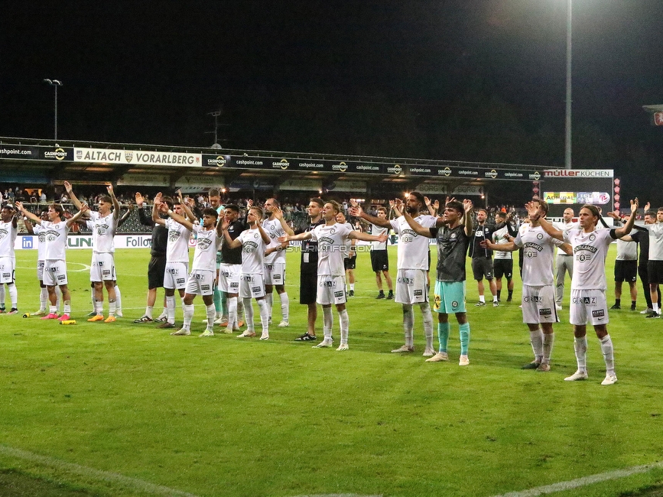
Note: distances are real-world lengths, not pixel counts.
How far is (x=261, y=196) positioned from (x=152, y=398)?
174ft

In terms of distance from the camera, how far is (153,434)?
6.87 m

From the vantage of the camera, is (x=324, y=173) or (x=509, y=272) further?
(x=324, y=173)

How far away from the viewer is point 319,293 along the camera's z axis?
39.0 feet

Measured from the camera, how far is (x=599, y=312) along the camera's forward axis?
9.13 meters

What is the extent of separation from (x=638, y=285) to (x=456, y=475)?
19.7 metres

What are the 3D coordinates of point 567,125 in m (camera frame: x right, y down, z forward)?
(16.34, -8.54, 52.34)

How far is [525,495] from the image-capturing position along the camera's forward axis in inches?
212

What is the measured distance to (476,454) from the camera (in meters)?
6.31

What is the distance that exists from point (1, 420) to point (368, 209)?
51323 mm

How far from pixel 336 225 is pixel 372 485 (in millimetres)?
6917

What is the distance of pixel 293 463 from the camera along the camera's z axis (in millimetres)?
6049

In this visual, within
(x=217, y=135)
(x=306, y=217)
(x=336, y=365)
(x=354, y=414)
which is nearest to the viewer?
(x=354, y=414)

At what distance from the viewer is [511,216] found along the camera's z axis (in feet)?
59.6

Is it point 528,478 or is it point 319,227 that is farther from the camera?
point 319,227

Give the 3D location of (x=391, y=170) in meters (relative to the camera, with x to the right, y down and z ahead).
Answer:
(5.02, -6.59, 63.57)

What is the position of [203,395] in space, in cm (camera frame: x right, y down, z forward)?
(-144, 166, 850)

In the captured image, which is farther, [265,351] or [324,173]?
[324,173]

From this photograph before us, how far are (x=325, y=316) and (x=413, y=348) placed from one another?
4.90 ft

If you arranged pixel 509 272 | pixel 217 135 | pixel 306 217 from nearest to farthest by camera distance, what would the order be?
pixel 509 272
pixel 306 217
pixel 217 135

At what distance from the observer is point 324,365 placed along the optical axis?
10453 millimetres

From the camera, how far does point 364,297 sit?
19757mm

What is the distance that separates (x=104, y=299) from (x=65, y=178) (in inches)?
1361
